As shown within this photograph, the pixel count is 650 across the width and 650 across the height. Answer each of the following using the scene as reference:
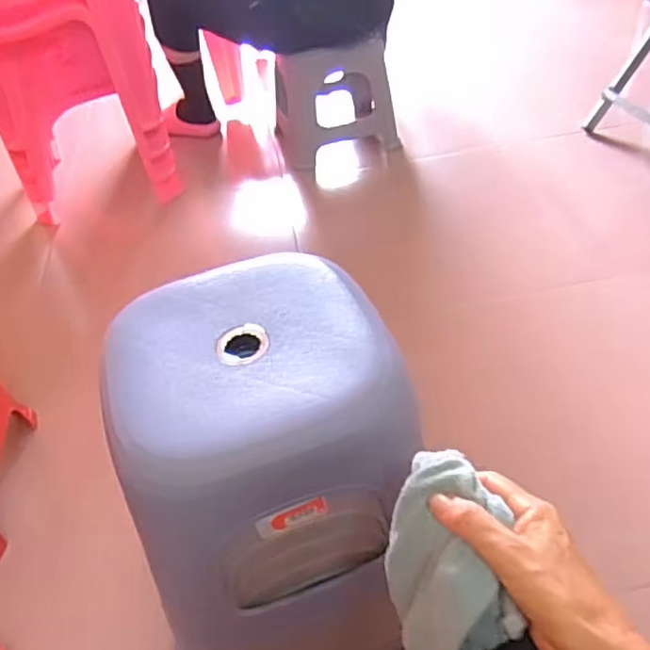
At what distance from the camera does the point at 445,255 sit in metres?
1.450

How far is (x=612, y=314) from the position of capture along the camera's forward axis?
1298 millimetres

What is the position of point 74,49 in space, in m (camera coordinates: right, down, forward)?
(-0.536, -0.590, 1.359)

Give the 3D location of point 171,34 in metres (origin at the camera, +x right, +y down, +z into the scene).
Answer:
(-0.416, -0.790, 1.723)

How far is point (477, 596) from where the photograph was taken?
0.373m

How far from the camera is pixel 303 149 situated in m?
1.682

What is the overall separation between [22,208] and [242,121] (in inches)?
27.88

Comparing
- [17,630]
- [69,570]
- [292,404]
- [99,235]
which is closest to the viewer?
[292,404]

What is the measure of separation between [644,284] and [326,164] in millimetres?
1083

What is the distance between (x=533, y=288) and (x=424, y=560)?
1078 mm

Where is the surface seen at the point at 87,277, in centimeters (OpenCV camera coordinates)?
(-65.8, -13.2, 175.5)

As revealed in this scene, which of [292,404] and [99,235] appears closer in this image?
[292,404]

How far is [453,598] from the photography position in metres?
0.377

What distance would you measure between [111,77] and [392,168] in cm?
69.1

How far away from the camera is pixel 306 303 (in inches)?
23.38

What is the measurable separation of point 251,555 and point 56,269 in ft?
4.716

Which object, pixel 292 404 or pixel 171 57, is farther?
pixel 171 57

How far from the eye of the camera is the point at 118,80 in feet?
4.633

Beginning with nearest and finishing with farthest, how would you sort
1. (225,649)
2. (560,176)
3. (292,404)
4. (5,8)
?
1. (292,404)
2. (225,649)
3. (5,8)
4. (560,176)

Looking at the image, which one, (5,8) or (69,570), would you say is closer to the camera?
(69,570)

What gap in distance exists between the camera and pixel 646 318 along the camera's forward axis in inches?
49.75

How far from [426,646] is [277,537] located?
163 millimetres

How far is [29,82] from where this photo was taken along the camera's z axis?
1.451m
